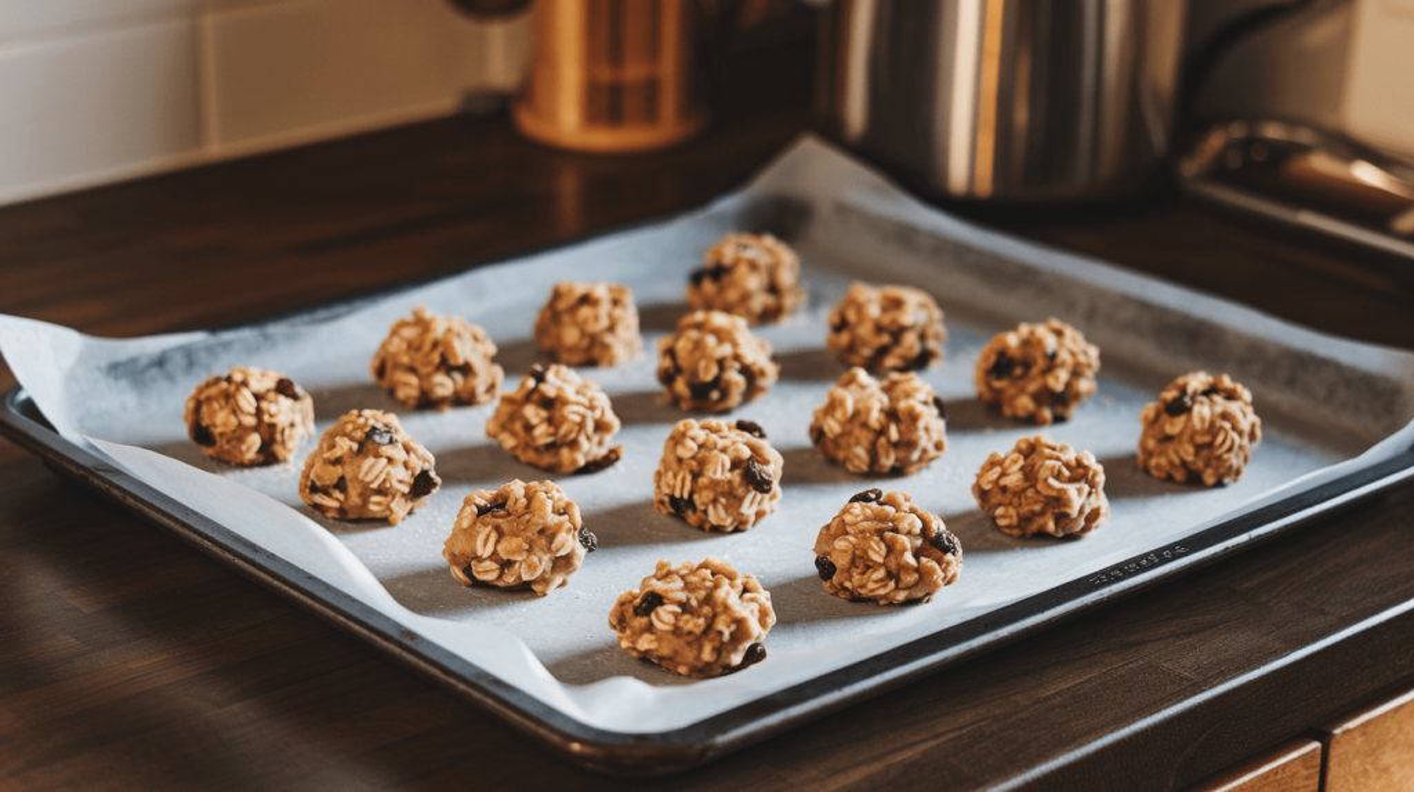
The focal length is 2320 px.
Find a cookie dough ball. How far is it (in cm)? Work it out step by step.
Pixel: (695, 618)
Opposite edges: (609, 617), (775, 620)
Size in the image = √((775 − 609)² + (620 − 617)²) = 166 px
Physical size ≈ 4.7 cm
Distance = focal length × physical size / size in the image = 2320 × 4.7 / 166 = 65.7 cm
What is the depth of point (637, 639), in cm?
66.3
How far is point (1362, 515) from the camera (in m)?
0.747
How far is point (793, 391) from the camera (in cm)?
87.4
